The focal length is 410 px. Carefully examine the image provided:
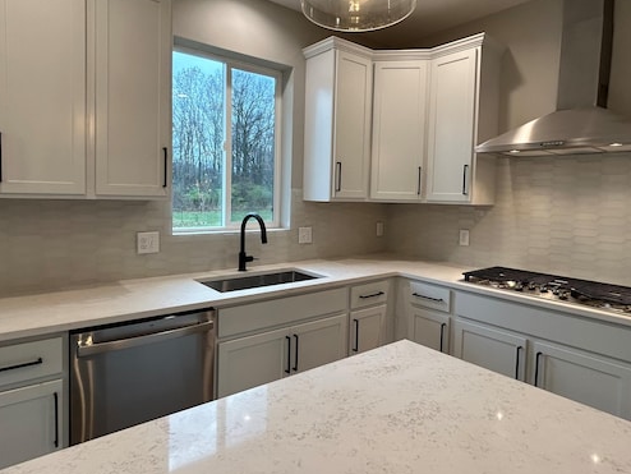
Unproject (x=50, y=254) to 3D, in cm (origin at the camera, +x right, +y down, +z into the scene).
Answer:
(-133, 9, 201)

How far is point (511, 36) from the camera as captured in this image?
2.78 meters

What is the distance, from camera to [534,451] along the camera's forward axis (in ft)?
2.67

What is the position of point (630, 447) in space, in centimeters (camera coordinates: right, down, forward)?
(62, 41, 84)

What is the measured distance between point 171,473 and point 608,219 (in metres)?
2.66

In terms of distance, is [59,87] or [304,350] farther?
[304,350]

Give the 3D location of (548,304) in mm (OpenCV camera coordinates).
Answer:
(1167, 334, 2093)

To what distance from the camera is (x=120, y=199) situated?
2024mm

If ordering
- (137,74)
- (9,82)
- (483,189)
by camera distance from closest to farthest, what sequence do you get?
(9,82)
(137,74)
(483,189)

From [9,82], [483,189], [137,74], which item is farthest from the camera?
[483,189]

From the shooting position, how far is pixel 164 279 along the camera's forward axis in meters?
2.35

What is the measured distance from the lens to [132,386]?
5.69 ft

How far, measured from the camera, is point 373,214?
3.56m

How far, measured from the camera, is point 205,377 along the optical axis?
77.0 inches

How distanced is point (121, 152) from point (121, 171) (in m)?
0.09

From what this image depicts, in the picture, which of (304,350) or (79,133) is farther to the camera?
(304,350)

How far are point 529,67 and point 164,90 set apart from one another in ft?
7.69

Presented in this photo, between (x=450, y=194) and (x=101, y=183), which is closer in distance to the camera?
(x=101, y=183)

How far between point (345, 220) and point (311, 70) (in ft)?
3.91

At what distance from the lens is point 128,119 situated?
1.92 meters

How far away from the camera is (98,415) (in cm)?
166

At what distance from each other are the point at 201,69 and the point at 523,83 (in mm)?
2153

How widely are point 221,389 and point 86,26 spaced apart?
1.81m
